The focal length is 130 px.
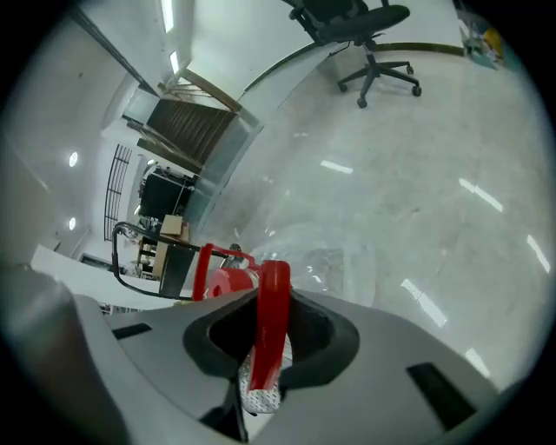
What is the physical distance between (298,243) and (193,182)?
2.538 meters

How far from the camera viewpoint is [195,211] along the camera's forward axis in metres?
1.415

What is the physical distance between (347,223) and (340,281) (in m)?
0.257

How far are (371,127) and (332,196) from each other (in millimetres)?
489

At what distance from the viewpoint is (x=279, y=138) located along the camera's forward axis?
0.880m

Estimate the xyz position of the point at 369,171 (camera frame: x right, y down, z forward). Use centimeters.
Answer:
(45.3, -25.7, 52.6)

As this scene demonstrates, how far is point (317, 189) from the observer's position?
0.712 meters

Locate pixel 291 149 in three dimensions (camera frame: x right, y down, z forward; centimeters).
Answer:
(12.7, -59.0, 93.0)

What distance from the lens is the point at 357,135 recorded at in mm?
601

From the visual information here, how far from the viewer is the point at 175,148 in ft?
8.175

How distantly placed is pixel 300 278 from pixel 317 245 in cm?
19.1

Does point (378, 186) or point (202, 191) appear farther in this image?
point (202, 191)

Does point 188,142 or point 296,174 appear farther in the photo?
point 188,142

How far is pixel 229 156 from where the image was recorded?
3.766 ft

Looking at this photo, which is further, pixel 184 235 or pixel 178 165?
pixel 178 165

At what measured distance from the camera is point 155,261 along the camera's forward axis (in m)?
1.110

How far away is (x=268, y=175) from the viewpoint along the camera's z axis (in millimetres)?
1011
